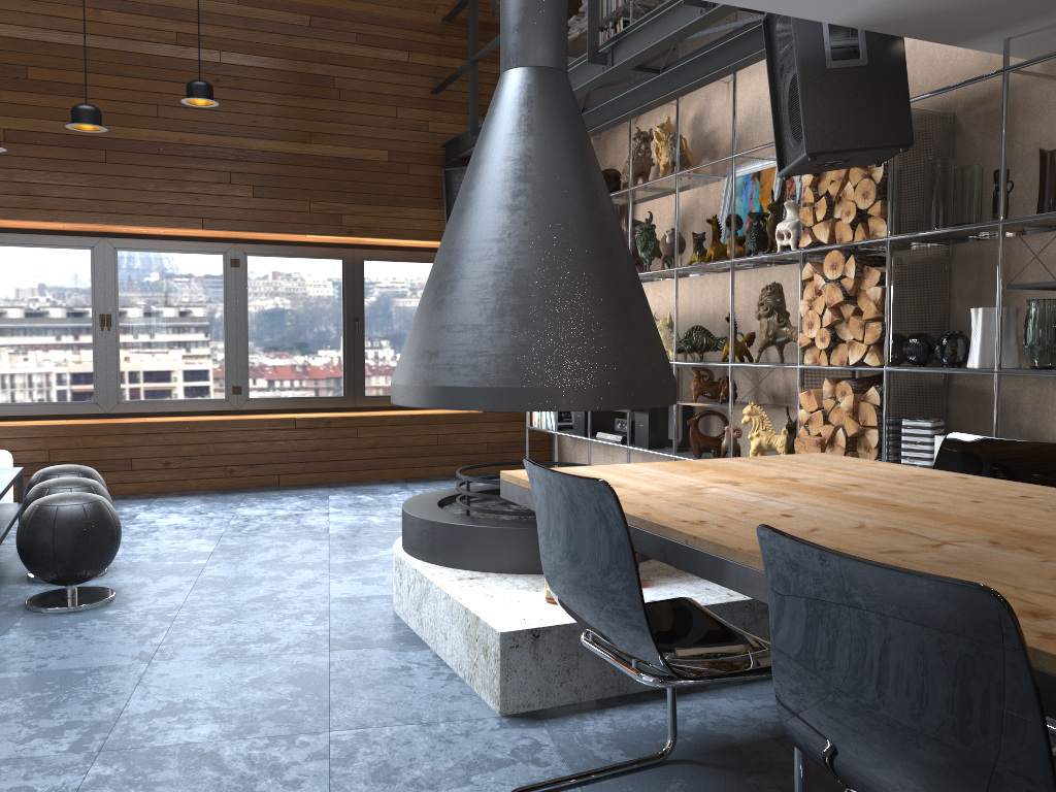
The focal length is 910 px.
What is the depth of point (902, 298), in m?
4.080
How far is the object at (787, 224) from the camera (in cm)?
483.6
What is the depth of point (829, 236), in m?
4.454
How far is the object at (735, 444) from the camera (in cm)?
526.4
